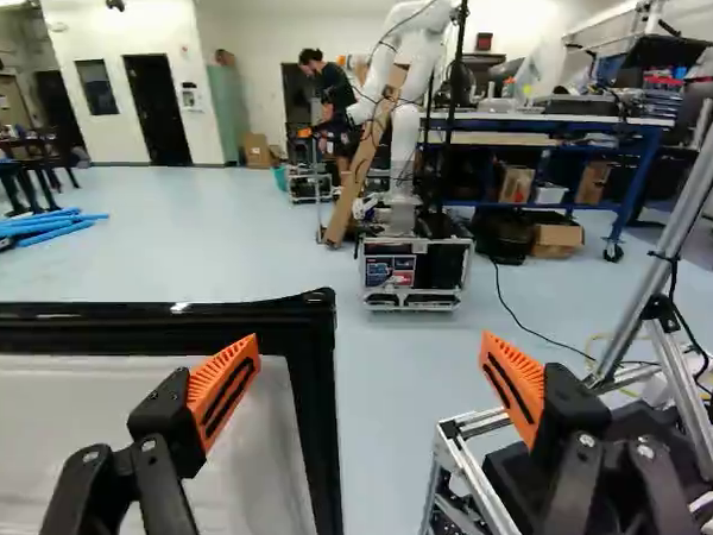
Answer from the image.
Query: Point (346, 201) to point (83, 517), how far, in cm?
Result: 227
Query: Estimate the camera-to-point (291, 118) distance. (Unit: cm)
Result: 578
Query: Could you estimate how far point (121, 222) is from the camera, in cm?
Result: 301
